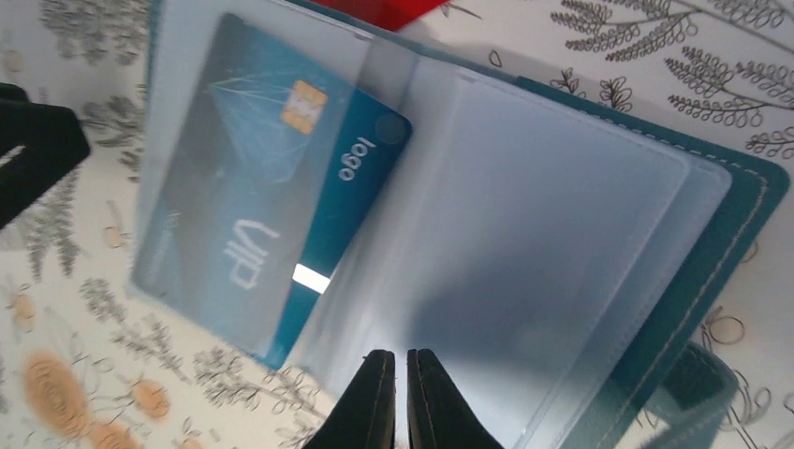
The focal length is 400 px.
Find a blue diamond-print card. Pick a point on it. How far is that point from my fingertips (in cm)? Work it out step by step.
Where the fingertips would meet: at (406, 371), depth ≈ 9.5 cm
Blue diamond-print card: at (290, 145), depth ≈ 10.0 cm
Forward = object depth − fingertip depth = 10.0 − 9.5 = 0.5 cm
Right of the fingertips ≈ -2.9 cm
Down from the fingertips ≈ -5.5 cm
Total distance = √(forward² + right² + down²) = √(0.5² + (-2.9)² + (-5.5)²) = 6.2 cm
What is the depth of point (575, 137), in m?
0.083
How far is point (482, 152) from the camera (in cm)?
8.9
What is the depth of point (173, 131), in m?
0.106
